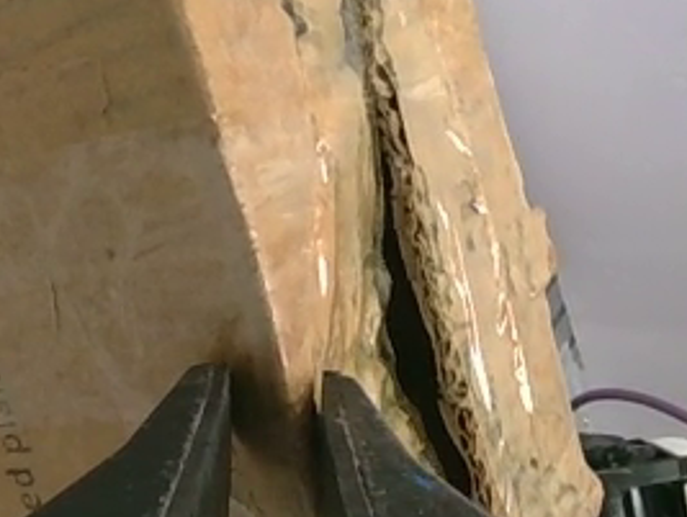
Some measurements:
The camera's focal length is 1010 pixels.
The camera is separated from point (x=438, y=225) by 17.9 cm.
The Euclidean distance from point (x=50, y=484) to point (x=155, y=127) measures 6.8 cm.
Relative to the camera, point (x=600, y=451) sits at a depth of 53.6 cm.
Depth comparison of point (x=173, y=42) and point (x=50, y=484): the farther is point (x=50, y=484).
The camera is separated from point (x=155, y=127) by 13.5 cm.
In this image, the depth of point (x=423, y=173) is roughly 17.7 cm.
